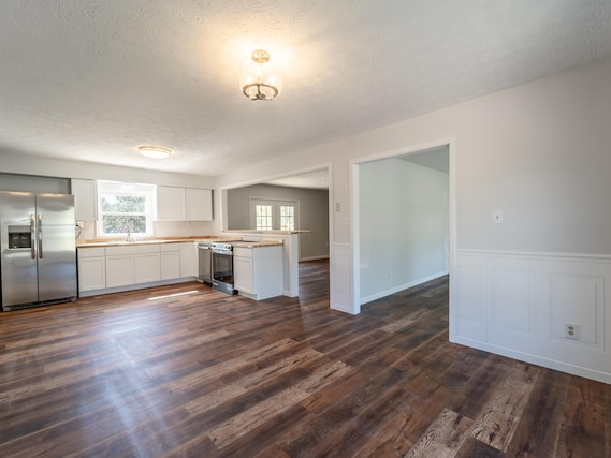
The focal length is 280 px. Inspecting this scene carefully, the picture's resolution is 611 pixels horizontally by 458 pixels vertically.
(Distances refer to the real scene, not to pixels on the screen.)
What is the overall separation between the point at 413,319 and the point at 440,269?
9.90ft

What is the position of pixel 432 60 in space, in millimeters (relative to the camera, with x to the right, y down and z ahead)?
(900, -1197, 2011)

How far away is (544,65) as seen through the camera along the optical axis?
209 centimetres

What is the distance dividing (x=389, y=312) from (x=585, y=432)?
226cm

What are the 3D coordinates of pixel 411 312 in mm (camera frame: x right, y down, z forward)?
(1421, 1121, 3789)

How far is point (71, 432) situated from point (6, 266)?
150 inches

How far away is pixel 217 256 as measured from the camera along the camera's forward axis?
5.30m

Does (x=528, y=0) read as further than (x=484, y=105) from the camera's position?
No

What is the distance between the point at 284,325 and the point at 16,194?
4.27 metres

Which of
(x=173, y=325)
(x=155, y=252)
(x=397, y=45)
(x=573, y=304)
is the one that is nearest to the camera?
(x=397, y=45)

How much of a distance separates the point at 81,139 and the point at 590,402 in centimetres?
570

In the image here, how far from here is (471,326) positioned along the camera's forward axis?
275 centimetres

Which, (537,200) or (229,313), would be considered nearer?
(537,200)

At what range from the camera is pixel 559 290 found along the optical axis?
7.50 ft

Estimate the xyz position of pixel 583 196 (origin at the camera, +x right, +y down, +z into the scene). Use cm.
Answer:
(213, -25, 215)

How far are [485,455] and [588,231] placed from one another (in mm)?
1810

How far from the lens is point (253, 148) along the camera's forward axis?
428 centimetres

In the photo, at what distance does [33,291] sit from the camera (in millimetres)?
4249

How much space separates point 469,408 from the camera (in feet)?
6.06

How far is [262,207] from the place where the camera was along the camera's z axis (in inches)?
346

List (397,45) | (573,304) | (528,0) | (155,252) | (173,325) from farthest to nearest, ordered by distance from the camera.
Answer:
(155,252) → (173,325) → (573,304) → (397,45) → (528,0)

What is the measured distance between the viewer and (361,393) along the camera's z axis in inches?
79.8
